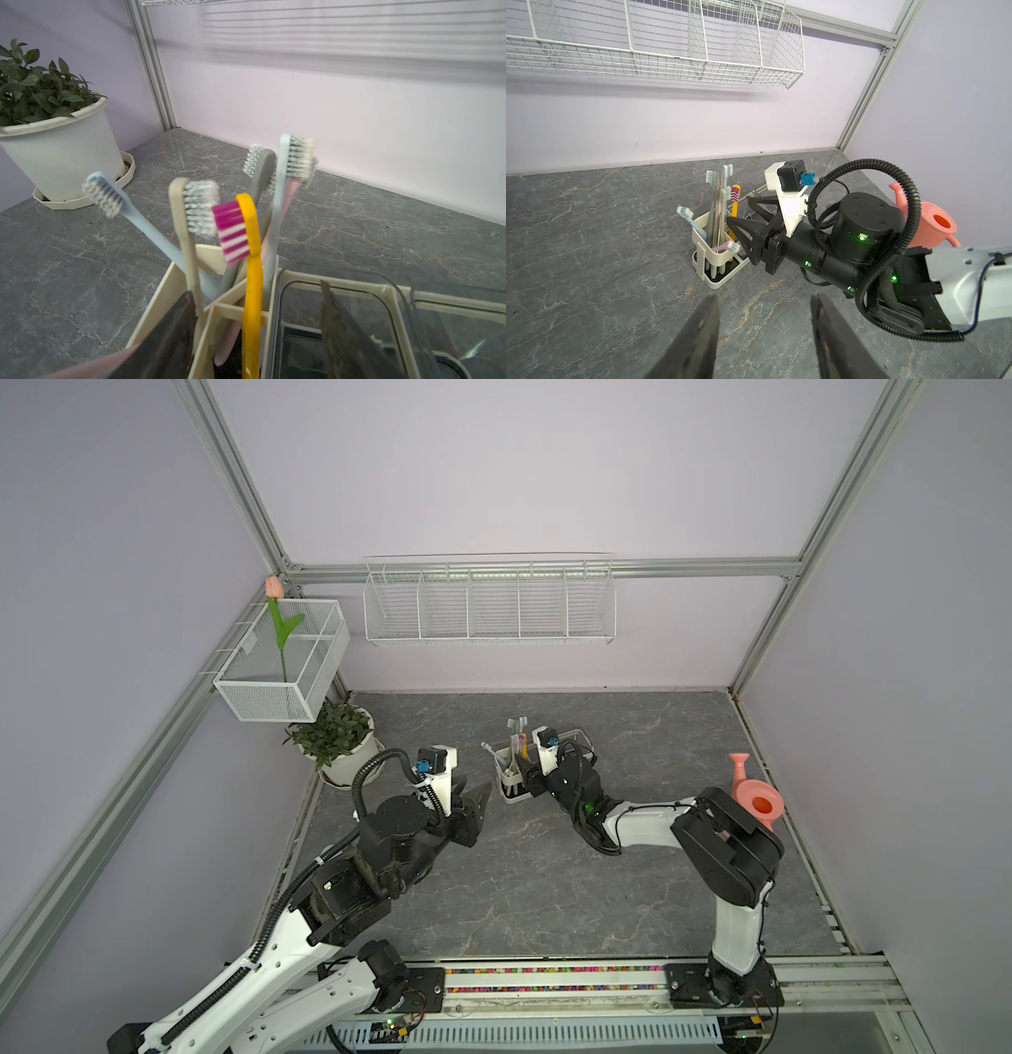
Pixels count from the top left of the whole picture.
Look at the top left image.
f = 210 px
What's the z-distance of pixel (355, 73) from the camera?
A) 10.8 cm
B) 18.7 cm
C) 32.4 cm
C
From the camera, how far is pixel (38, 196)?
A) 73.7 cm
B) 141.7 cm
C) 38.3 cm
C
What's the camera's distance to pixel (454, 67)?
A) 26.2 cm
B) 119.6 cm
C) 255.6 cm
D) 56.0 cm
A
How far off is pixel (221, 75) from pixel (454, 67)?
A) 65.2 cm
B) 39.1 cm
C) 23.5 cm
B
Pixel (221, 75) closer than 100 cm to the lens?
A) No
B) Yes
B
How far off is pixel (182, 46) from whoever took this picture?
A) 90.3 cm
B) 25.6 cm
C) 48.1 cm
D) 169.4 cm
C
